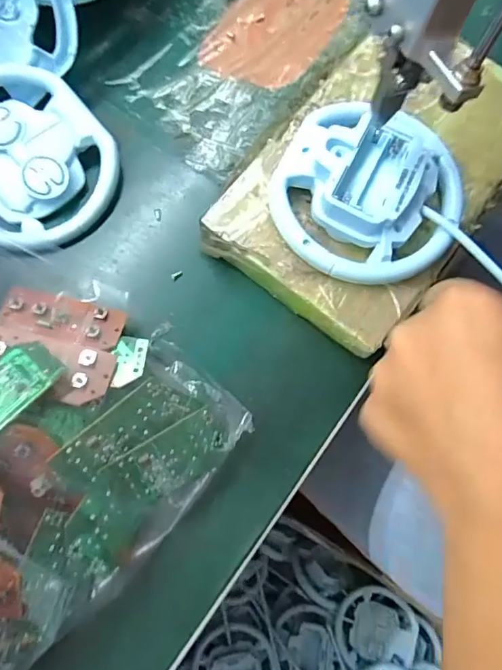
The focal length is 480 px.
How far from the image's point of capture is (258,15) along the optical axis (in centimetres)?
33.7

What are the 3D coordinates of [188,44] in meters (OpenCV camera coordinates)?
(-0.043, -0.197, 0.326)

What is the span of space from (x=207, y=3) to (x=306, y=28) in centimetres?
7.1

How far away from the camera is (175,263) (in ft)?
0.920

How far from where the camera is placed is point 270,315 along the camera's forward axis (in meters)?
0.272

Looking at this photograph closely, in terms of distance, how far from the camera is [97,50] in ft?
1.039

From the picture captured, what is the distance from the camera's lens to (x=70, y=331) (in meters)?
0.245

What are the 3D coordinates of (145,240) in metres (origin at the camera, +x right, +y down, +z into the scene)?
(-0.063, -0.056, 0.284)

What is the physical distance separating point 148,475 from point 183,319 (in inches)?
3.41

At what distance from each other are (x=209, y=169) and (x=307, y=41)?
0.124 metres

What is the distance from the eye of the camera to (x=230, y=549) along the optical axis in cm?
24.0

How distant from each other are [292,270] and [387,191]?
0.205 feet

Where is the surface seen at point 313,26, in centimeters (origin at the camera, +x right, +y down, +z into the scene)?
(4.4, -21.6, 33.8)

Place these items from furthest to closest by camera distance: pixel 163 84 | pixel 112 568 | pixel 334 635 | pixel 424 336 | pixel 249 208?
pixel 334 635
pixel 163 84
pixel 249 208
pixel 112 568
pixel 424 336

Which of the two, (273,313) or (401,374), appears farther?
(273,313)

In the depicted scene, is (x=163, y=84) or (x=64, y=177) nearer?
(x=64, y=177)

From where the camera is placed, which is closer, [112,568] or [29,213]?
[112,568]

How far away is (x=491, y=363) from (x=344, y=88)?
208 millimetres

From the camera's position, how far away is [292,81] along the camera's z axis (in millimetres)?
324

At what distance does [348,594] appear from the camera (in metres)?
0.644

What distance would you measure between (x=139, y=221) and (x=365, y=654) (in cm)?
60.2

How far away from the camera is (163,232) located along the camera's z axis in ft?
0.939

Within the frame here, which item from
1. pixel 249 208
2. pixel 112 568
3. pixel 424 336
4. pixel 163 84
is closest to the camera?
pixel 424 336
